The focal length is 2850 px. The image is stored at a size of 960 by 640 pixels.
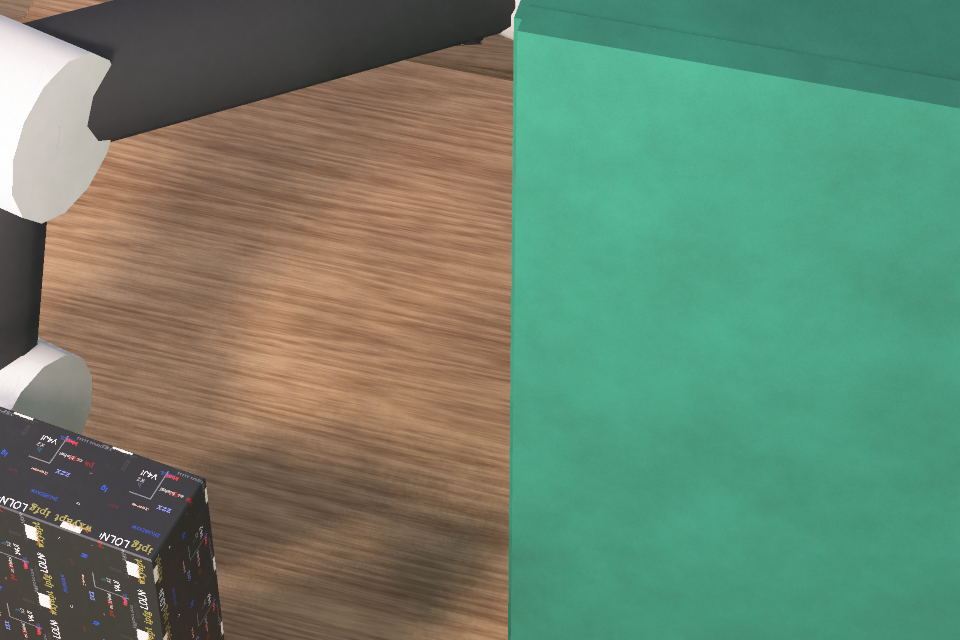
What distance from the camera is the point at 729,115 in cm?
118.9

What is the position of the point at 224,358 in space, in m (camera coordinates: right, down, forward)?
(-0.169, 0.025, 1.886)

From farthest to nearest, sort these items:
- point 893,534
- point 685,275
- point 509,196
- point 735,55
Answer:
point 509,196, point 893,534, point 685,275, point 735,55

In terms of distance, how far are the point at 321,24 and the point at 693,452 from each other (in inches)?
14.21

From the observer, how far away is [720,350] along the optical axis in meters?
1.298

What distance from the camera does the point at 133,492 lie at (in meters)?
1.423

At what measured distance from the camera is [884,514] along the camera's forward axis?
1354mm

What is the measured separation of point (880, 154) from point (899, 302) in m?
0.089

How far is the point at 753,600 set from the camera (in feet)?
4.691

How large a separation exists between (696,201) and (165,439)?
68.9 centimetres

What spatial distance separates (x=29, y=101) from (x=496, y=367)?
1.675 ft

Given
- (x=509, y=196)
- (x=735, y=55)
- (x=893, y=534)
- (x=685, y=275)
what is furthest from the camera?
(x=509, y=196)

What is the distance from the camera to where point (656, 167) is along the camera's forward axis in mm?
1223

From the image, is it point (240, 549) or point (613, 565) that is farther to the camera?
point (240, 549)

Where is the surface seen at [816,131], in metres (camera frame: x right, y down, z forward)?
(0.140, -0.078, 1.183)

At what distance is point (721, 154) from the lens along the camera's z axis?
1207 millimetres

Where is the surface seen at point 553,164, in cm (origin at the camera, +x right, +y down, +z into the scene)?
(3.2, -6.8, 123.7)

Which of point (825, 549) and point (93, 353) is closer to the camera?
point (825, 549)

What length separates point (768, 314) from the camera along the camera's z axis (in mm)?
1272

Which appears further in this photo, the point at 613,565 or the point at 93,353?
the point at 93,353

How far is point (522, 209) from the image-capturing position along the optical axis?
126.3 centimetres

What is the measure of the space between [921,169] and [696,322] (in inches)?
5.89

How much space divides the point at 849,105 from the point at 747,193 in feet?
0.237
